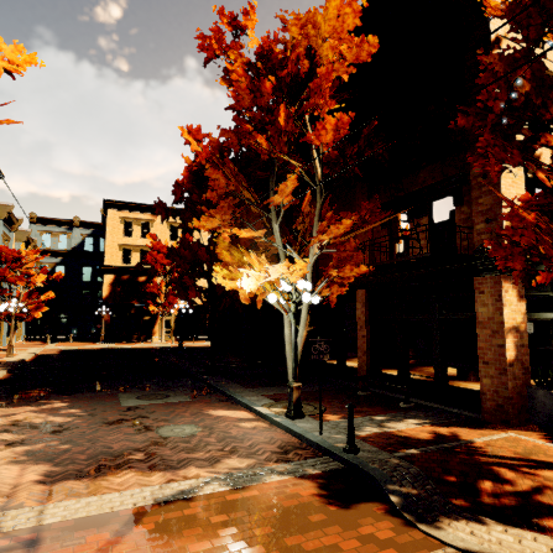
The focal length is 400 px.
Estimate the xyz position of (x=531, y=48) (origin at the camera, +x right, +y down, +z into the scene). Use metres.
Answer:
(4.31, -3.85, 6.60)

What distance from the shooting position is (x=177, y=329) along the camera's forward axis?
1757 inches

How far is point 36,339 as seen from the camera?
4861cm

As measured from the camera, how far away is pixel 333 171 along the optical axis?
38.6 feet

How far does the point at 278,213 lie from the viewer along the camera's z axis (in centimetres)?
2192

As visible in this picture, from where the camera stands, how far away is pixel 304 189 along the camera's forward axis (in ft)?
62.8

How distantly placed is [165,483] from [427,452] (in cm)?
473

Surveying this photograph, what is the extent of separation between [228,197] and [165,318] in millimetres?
34406

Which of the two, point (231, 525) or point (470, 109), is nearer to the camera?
point (231, 525)

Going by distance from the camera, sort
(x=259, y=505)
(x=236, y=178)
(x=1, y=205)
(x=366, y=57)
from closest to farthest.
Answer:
(x=259, y=505) < (x=366, y=57) < (x=236, y=178) < (x=1, y=205)

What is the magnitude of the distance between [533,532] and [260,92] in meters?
9.43

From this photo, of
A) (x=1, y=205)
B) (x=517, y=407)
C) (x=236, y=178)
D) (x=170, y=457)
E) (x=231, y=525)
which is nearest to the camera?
(x=231, y=525)

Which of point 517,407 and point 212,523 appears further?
point 517,407

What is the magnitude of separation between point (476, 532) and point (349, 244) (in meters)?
7.92

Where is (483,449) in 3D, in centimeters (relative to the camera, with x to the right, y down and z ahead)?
(394, 330, 757)

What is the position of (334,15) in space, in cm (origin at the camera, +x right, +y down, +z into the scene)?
(136, -610, 913)

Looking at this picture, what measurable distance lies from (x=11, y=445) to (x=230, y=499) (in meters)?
5.35

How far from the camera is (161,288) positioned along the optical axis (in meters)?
40.4

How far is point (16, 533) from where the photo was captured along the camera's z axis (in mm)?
4857

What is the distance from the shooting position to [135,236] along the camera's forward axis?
4353 centimetres

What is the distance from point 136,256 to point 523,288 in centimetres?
4000

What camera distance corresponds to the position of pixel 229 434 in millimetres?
8961

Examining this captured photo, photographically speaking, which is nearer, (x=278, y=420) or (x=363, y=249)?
(x=278, y=420)
